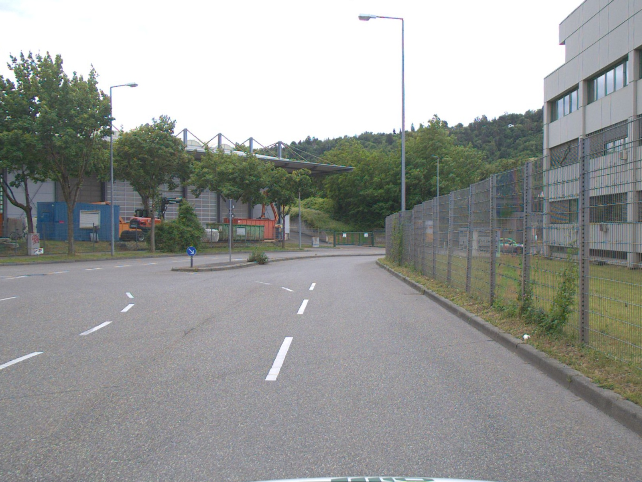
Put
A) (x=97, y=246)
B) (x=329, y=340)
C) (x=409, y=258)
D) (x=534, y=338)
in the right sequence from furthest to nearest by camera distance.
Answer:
(x=97, y=246)
(x=409, y=258)
(x=329, y=340)
(x=534, y=338)

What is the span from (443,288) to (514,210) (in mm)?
5668

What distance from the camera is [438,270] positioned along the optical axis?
771 inches

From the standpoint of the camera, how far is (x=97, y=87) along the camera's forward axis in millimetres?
43791

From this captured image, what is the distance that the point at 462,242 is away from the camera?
16.2 metres

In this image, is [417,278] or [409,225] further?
[409,225]

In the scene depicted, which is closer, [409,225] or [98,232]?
[409,225]

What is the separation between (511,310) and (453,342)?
2.08 metres

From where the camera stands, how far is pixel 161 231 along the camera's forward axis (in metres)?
52.9

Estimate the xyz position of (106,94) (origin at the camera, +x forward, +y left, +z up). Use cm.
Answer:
(4300, 1400, 910)

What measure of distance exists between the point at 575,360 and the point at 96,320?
8028mm

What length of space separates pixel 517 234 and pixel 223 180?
1940 inches

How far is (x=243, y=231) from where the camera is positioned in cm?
6993

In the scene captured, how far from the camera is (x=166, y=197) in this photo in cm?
6264

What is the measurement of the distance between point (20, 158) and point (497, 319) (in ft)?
113

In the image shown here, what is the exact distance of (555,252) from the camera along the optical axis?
9120 mm

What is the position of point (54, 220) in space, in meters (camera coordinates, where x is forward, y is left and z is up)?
(52.11, 21.01, 1.54)

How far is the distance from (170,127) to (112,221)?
11132 millimetres

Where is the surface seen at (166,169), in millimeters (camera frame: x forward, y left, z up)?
(49995, 11753, 5179)

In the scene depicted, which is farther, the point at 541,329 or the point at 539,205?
the point at 539,205

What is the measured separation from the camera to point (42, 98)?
130 ft

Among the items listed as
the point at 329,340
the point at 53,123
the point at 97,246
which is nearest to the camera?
the point at 329,340

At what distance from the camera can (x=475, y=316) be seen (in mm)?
11584
